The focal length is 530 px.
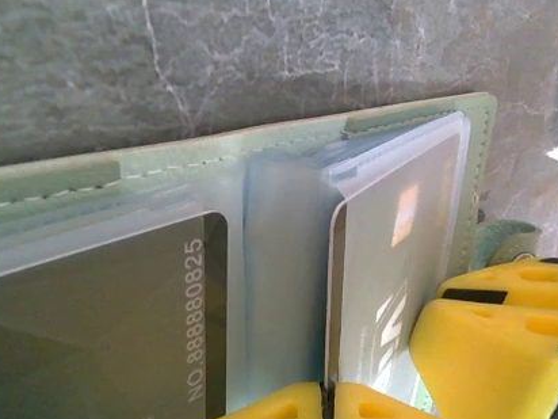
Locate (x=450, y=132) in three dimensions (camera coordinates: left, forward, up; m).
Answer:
(-0.038, 0.116, 0.017)

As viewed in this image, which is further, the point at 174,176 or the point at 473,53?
the point at 473,53

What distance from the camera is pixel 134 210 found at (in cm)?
6.9

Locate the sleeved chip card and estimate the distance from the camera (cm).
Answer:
(398,280), 11.0 cm

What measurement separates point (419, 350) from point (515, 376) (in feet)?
0.094

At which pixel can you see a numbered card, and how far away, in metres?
[99, 349], 0.068 metres

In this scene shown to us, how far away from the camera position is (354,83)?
9.6 centimetres

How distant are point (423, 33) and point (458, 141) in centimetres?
2.8

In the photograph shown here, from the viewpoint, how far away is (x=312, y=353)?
0.292 ft

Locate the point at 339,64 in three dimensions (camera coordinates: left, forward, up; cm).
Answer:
(-1.1, 9.2, 2.5)

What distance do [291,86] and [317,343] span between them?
0.139 feet

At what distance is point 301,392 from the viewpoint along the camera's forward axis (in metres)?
0.085

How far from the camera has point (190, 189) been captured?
76 millimetres

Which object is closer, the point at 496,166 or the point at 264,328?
the point at 264,328

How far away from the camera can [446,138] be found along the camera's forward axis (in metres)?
0.114

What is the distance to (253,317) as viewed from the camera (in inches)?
3.53

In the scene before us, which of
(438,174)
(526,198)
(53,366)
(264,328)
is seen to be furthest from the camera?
(526,198)

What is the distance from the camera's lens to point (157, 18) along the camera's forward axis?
67mm
